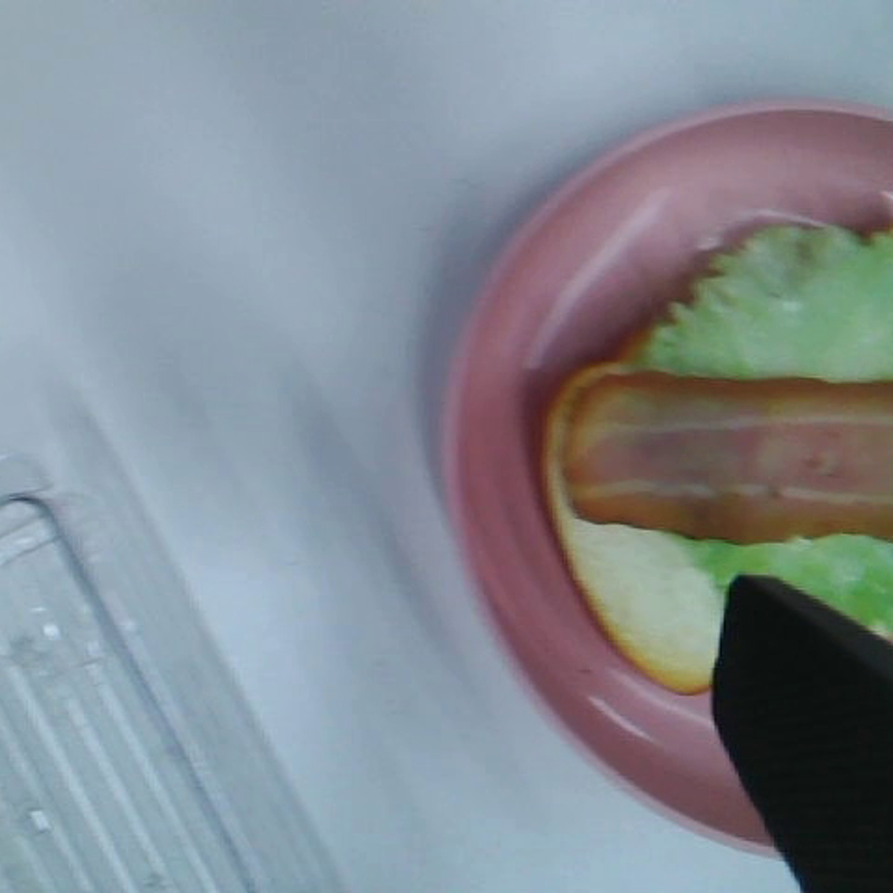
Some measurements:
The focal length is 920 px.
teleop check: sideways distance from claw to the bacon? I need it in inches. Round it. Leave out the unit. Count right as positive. +5
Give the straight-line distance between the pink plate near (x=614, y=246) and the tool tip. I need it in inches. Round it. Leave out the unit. 8
